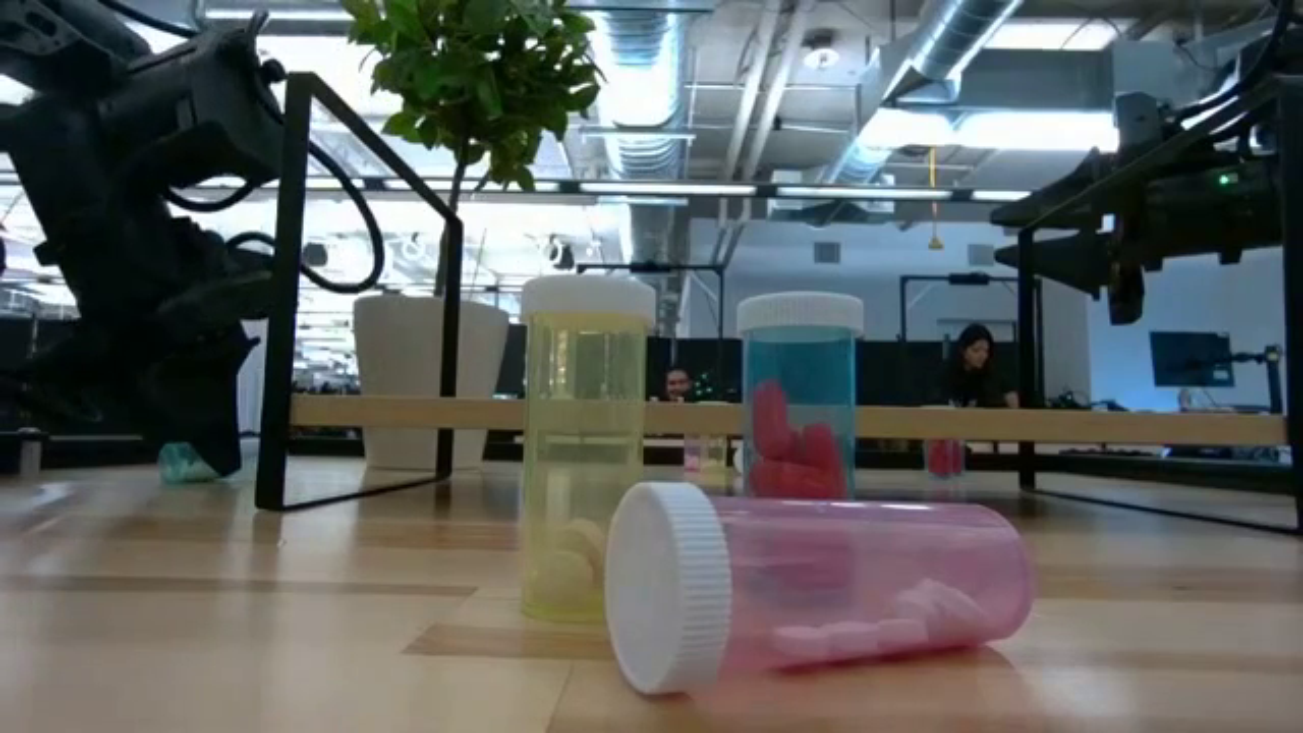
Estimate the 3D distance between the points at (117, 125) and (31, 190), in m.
0.062
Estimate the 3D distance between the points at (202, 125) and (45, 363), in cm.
17.4
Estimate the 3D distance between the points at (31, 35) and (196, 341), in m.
0.167
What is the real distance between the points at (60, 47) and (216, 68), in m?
0.075
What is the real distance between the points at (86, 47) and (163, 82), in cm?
4.3
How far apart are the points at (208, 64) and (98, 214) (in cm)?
9.9
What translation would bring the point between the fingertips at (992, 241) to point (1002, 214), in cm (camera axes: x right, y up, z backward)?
-0.6, 1.5, 2.5
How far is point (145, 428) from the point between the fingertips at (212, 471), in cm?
4.1
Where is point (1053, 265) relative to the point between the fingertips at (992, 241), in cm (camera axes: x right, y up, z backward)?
4.2, -2.0, 0.9
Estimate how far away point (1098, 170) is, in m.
0.439
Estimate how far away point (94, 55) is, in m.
0.333
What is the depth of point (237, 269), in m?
0.332
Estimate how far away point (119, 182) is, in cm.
34.9
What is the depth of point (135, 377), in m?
0.346
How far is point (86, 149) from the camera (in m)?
0.341
